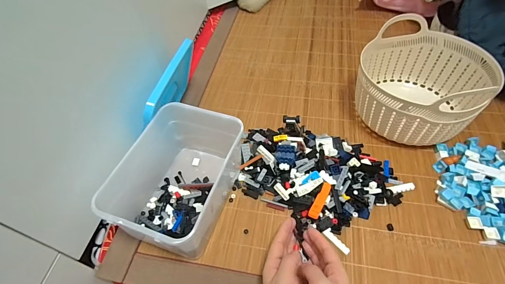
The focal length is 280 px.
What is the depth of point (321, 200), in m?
0.449
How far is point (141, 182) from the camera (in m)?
0.390
